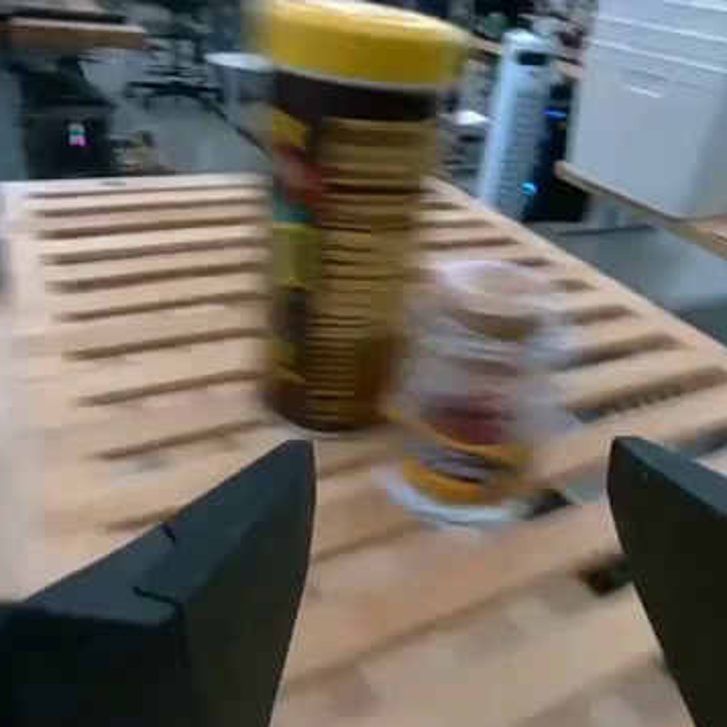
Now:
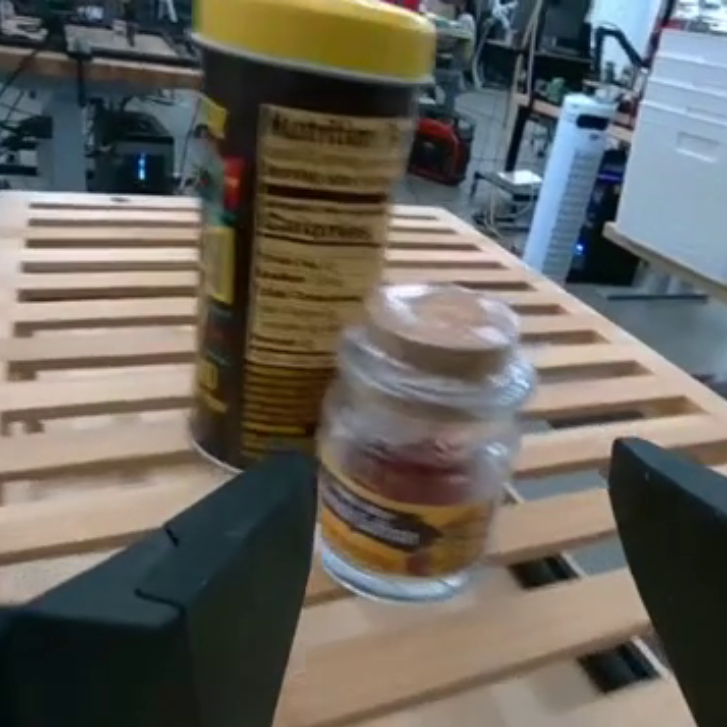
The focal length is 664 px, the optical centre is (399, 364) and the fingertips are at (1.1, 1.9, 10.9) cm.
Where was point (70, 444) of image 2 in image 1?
[151, 422]
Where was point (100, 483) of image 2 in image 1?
[195, 452]
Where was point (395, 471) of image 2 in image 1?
[466, 420]
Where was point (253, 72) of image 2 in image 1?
[323, 92]
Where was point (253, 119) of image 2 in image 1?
[320, 130]
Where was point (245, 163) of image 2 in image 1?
[313, 168]
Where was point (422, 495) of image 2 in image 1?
[484, 437]
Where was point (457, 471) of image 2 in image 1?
[509, 416]
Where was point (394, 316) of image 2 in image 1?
[460, 293]
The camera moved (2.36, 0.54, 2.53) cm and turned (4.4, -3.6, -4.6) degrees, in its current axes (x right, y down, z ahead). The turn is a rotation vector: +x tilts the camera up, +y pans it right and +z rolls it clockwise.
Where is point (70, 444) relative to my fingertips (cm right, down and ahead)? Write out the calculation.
Same point in image 1: (151, 422)
Lens distortion: small
Without the rotation = (151, 422) rotated by (-4.4, 3.6, 4.6) degrees = (190, 454)
Shift in x = 190 - 70 = 120 px
Pixels from centre = 190 - 399 = -209 px
Depth = (focal length · move right - pixels from centre · move ahead) / shift = (664 · 2.36 - (-209) · 2.53) / 120 = (1567.04 - (-528.77)) / 120 = 2095.81 / 120 = 17.5 cm
Right of the camera = (x - centre x) · depth / focal length = (70 - 399) · 17.5 / 664 = -8.7 cm
Down from the camera = (y - centre y) · depth / focal length = (444 - 364) · 17.5 / 664 = 2.1 cm
From the fingertips = (right, down, depth) - fingertips = (-8.7, 2.1, 17.5) - (1.1, 1.9, 10.9) = (-9.8, 0.2, 6.6) cm
Between the fingers? no
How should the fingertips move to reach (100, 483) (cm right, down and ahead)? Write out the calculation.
Same point in image 1: (195, 452)
Lens distortion: small
Without the rotation = (195, 452) rotated by (-4.4, 3.6, 4.6) degrees = (229, 487)
Shift in x = 229 - 100 = 129 px
Pixels from centre = 229 - 399 = -170 px
Depth = (focal length · move right - pixels from centre · move ahead) / shift = (664 · 2.36 - (-170) · 2.53) / 129 = (1567.04 - (-430.1)) / 129 = 1997.14 / 129 = 15.5 cm
Right of the camera = (x - centre x) · depth / focal length = (100 - 399) · 15.5 / 664 = -7.0 cm
Down from the camera = (y - centre y) · depth / focal length = (483 - 364) · 15.5 / 664 = 2.8 cm
From the fingertips = (right, down, depth) - fingertips = (-7.0, 2.8, 15.5) - (1.1, 1.9, 10.9) = (-8.1, 0.9, 4.6) cm
Between the fingers? no
